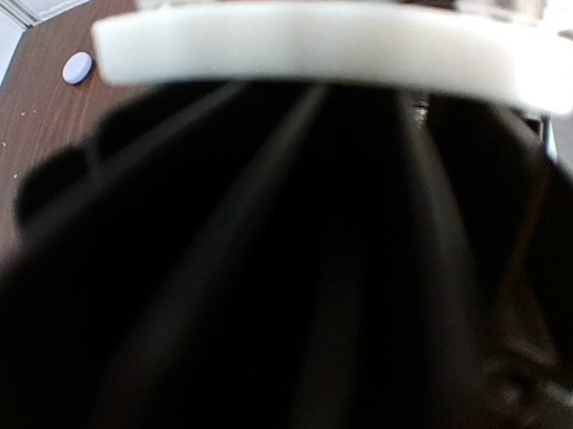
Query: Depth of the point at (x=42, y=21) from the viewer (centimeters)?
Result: Approximately 56.2 centimeters.
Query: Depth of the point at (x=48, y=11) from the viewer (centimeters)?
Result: Approximately 58.3 centimeters.
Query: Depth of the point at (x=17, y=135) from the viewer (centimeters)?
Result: Approximately 48.0 centimeters.
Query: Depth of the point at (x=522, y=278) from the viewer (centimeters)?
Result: Approximately 2.6 centimeters.
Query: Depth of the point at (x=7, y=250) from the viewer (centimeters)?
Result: Approximately 42.5 centimeters.
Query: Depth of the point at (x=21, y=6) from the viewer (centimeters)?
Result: Approximately 56.4 centimeters.
